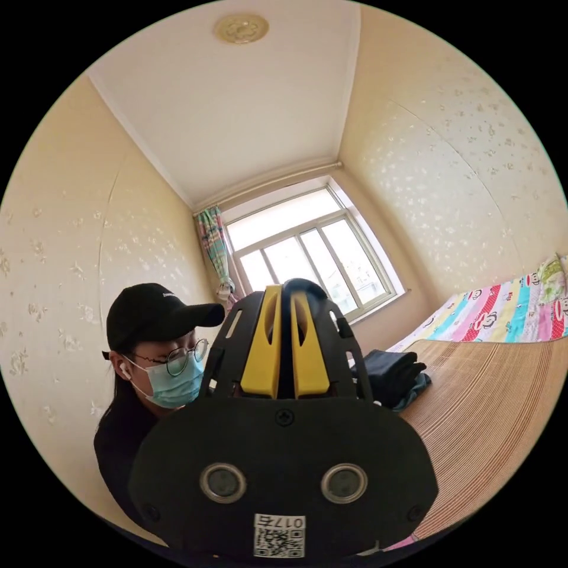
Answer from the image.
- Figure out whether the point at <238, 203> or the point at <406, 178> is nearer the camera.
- the point at <406, 178>
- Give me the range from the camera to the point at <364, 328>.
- 1.75 metres
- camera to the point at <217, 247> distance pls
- 2.11 metres
